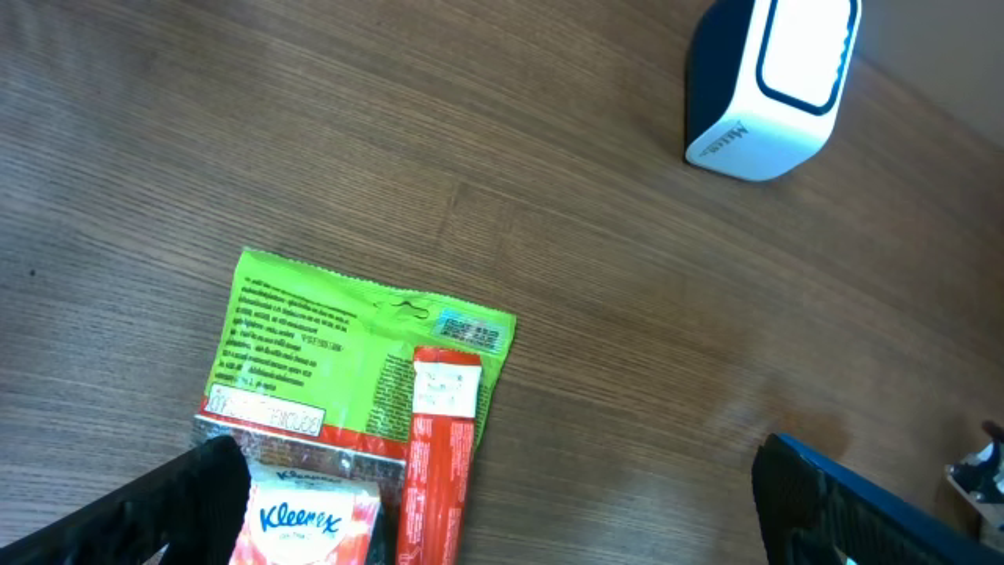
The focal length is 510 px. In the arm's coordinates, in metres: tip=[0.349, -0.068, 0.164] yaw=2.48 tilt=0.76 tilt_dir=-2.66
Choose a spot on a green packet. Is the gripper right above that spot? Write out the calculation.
Green packet: at (311, 375)
Where the gripper would land: (376, 422)
Error right in the picture ≈ -0.030 m
Error up in the picture ≈ 0.020 m
Picture right, in the arm's axes = (cos(yaw), sin(yaw)) = (cos(2.48), sin(2.48)) = (-0.789, 0.614)
Picture up, in the arm's axes = (-sin(yaw), cos(yaw)) = (-0.614, -0.789)
Move = error right * picture right + error up * picture up = -0.030 * (-0.789, 0.614) + 0.020 * (-0.614, -0.789) = (0.011, -0.034) m
New position = tip + move = (0.349, -0.068) + (0.011, -0.034) = (0.360, -0.102) m
Distance to move = sqrt(0.011^2 + (-0.034)^2) = 0.036 m
Lined up (within 0.02 m)? 0.036 >= 0.02, so no
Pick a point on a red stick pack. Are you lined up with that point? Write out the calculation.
Red stick pack: at (447, 369)
Where the gripper would land: (376, 422)
Error right in the picture ≈ 0.032 m
Error up in the picture ≈ 0.025 m
Picture right, in the arm's axes = (cos(yaw), sin(yaw)) = (cos(2.48), sin(2.48)) = (-0.789, 0.614)
Picture up, in the arm's axes = (-sin(yaw), cos(yaw)) = (-0.614, -0.789)
Move = error right * picture right + error up * picture up = 0.032 * (-0.789, 0.614) + 0.025 * (-0.614, -0.789) = (-0.041, 0.000) m
New position = tip + move = (0.349, -0.068) + (-0.041, 0.000) = (0.308, -0.068) m
Distance to move = sqrt((-0.041)^2 + 0.000^2) = 0.041 m
Lined up (within 0.02 m)? 0.041 >= 0.02, so no
